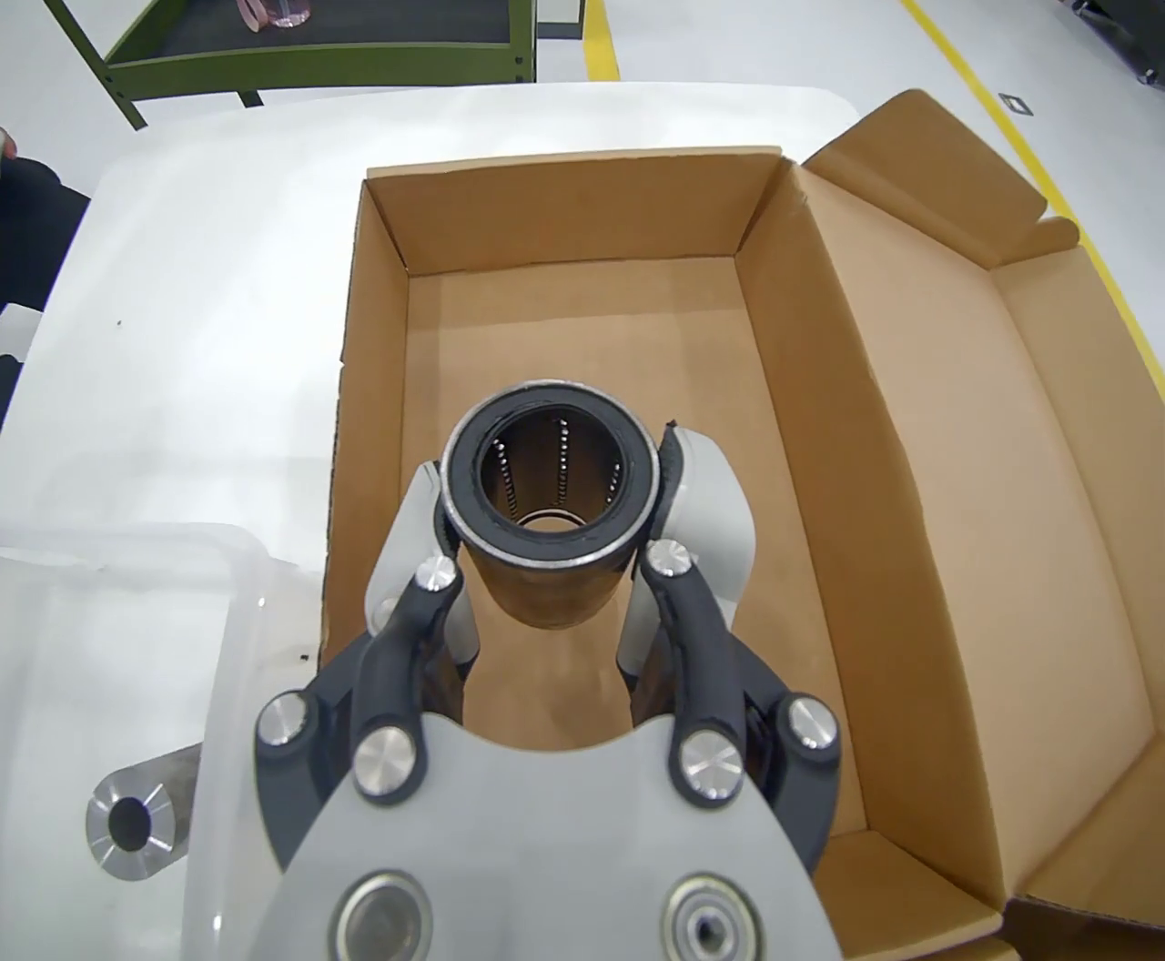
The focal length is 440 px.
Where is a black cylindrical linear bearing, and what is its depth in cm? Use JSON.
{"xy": [550, 545], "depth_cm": 9.6}
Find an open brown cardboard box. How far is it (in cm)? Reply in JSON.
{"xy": [584, 211], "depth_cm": 23.0}
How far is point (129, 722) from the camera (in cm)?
18.6
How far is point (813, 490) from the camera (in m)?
0.203
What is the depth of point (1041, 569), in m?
0.170
